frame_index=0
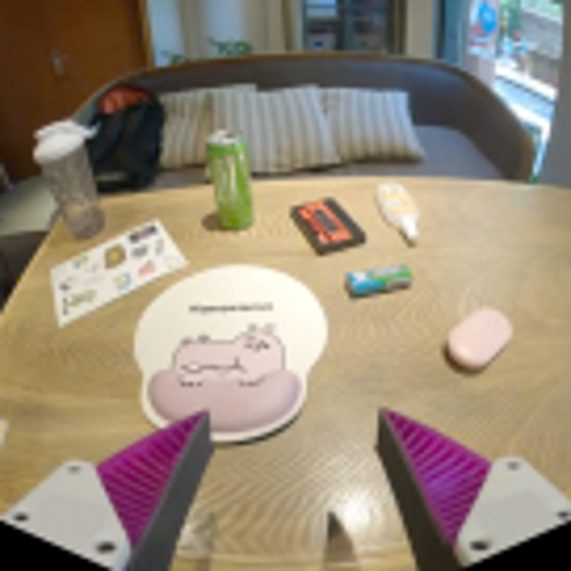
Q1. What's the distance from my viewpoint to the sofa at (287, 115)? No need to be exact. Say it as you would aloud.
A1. one thousand two hundred thirty-eight millimetres

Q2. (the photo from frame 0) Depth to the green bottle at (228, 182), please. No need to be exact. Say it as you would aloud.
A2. five hundred fourteen millimetres

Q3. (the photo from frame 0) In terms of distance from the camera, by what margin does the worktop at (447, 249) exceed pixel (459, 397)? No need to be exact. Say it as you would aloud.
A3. one hundred seventy-one millimetres

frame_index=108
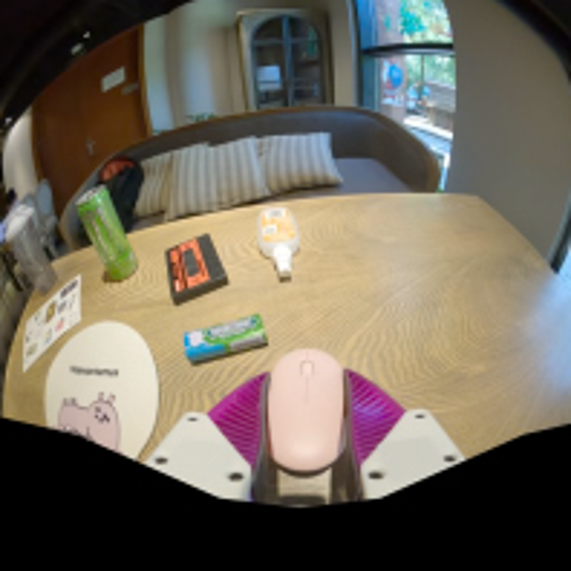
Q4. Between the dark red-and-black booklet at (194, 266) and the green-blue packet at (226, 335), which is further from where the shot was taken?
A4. the dark red-and-black booklet

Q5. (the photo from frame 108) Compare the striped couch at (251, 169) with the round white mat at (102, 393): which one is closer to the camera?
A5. the round white mat

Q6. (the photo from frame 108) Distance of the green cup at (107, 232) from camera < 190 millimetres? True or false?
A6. false

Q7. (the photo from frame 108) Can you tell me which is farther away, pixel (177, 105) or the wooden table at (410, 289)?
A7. pixel (177, 105)

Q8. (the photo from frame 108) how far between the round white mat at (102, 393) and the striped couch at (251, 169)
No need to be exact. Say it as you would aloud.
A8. one thousand millimetres

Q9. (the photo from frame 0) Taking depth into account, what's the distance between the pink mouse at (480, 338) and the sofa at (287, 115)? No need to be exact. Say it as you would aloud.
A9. one thousand one hundred twenty-one millimetres

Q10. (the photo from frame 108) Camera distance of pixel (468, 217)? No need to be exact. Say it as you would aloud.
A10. three hundred ninety millimetres

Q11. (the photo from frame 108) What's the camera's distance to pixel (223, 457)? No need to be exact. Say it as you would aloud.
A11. seventy-two millimetres

